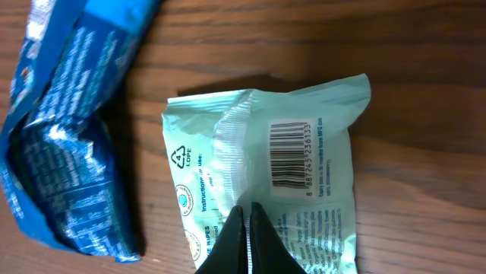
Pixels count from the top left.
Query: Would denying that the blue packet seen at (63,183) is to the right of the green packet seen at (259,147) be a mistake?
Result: no
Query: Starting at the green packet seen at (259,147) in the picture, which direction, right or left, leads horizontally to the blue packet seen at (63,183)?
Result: left
